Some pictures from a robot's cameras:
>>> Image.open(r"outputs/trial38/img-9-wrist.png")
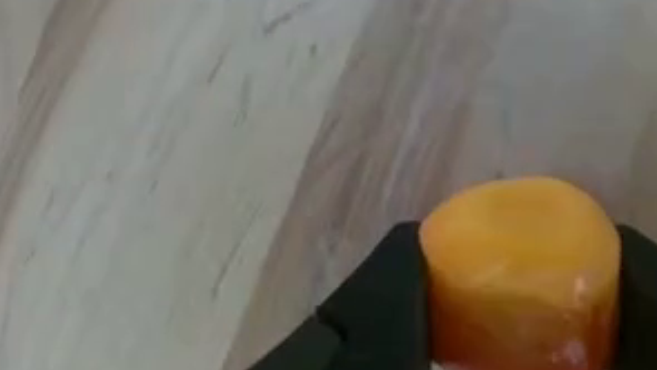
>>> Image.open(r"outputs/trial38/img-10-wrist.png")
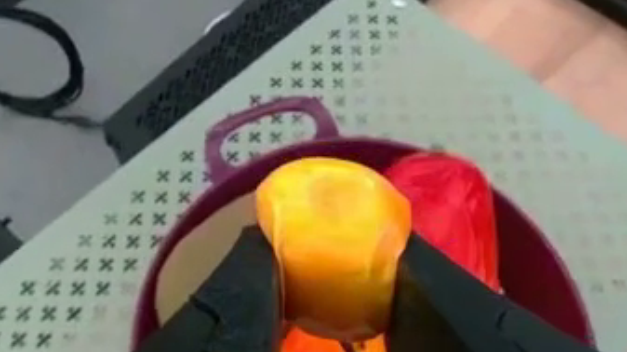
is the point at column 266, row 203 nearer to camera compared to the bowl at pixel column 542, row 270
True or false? True.
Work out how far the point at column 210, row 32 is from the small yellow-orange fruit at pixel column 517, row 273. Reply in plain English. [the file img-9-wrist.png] The distance from the point at column 210, row 32 to the small yellow-orange fruit at pixel column 517, row 273 is 6.1 centimeters.
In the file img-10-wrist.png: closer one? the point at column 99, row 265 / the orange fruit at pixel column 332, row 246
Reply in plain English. Out of the point at column 99, row 265 and the orange fruit at pixel column 332, row 246, closest to the camera is the orange fruit at pixel column 332, row 246.
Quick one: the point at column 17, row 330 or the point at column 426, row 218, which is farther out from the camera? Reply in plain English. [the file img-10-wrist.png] Comparing the point at column 426, row 218 with the point at column 17, row 330, the object at greater depth is the point at column 17, row 330.
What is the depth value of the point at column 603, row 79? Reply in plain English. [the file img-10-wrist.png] The estimated depth of the point at column 603, row 79 from the camera is 52.4 centimeters.
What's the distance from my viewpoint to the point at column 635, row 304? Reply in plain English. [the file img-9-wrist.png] The point at column 635, row 304 has a depth from the camera of 8.1 centimeters.
